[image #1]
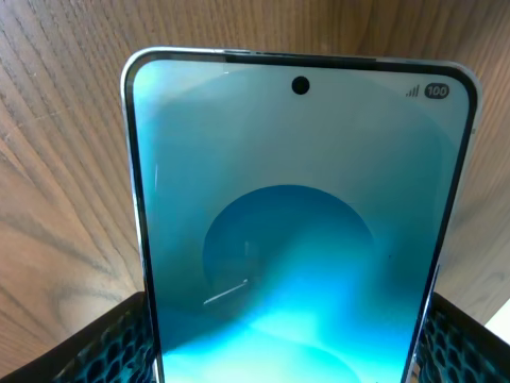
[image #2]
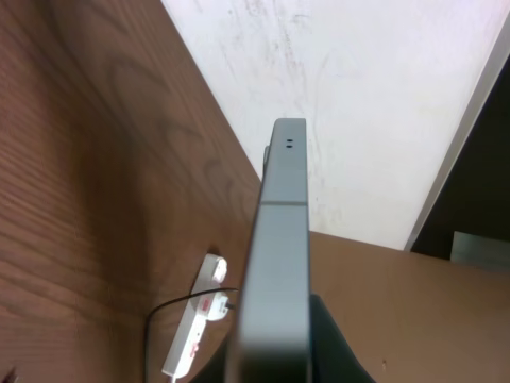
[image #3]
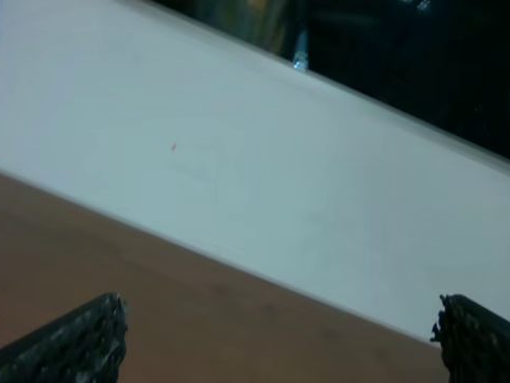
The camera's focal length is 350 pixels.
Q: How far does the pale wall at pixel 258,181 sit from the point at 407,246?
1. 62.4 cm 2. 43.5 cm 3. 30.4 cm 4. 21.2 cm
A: 3
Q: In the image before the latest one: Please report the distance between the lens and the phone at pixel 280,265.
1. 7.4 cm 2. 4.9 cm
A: 1
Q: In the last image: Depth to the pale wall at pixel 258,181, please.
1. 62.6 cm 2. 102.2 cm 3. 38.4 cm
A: 1
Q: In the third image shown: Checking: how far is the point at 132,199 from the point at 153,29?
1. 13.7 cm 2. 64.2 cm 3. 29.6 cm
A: 3
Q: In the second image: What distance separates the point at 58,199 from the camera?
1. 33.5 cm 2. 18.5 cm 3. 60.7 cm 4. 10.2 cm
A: 1
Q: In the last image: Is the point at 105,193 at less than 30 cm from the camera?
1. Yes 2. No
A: 2
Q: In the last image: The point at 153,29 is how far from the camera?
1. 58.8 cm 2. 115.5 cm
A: 1
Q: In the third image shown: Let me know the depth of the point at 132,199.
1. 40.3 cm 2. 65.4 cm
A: 2
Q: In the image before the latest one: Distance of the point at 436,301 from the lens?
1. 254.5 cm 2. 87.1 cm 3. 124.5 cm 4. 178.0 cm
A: 2
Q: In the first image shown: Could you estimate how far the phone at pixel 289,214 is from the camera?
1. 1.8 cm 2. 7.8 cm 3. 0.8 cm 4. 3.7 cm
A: 2
